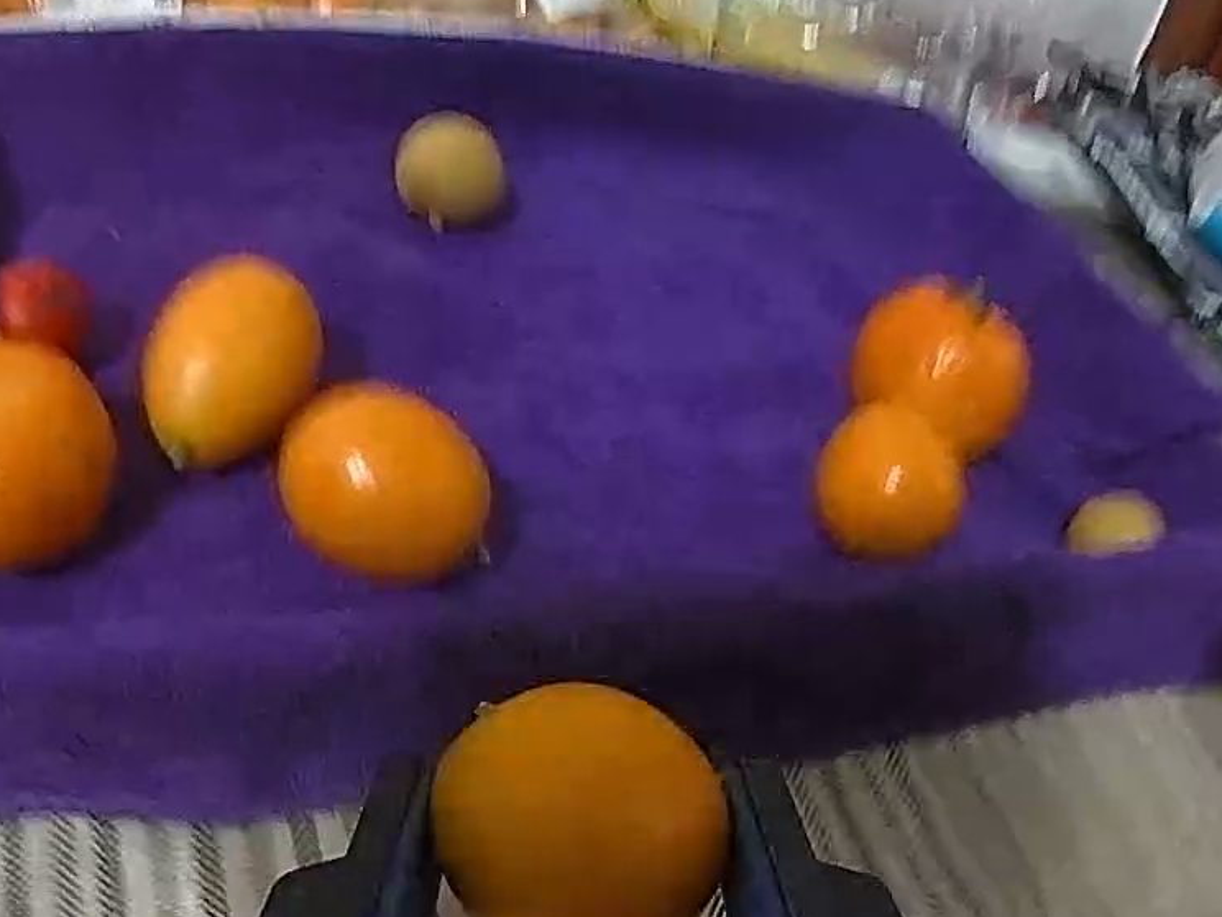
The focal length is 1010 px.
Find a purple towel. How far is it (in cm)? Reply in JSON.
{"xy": [679, 306], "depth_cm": 25.6}
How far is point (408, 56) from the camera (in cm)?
26.6
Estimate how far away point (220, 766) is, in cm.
13.5
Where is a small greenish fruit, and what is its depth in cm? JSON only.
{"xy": [447, 168], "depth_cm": 24.3}
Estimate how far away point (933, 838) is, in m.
0.175
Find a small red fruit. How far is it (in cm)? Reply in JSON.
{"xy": [38, 301], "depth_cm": 17.6}
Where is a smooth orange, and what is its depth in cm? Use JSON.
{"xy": [577, 827], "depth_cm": 9.9}
